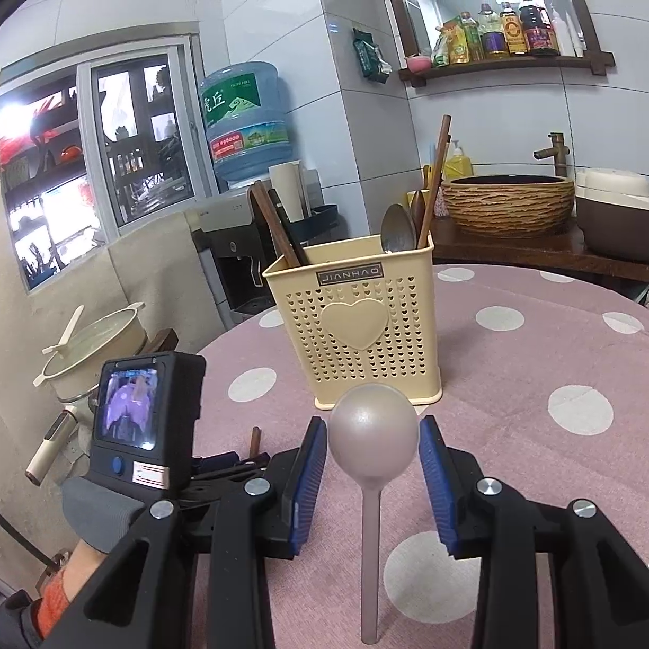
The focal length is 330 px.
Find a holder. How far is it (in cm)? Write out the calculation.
Location: (357, 323)
Endpoints: (284, 326), (434, 317)
Span in the image = √((434 − 284)² + (326 − 317)²) = 150 px
Physical span ≈ 13.1 cm
Distance from the camera = focal length × physical span ÷ span in the image = 330 × 13.1 ÷ 150 = 28.8 cm
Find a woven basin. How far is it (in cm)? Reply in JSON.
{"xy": [506, 201], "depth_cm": 65.7}
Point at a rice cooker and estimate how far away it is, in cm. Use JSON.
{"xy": [623, 211], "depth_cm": 45.8}
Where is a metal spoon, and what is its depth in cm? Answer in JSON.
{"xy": [398, 227], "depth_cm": 28.0}
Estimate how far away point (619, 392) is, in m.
0.257
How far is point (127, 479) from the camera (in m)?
0.121
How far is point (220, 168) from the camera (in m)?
0.812
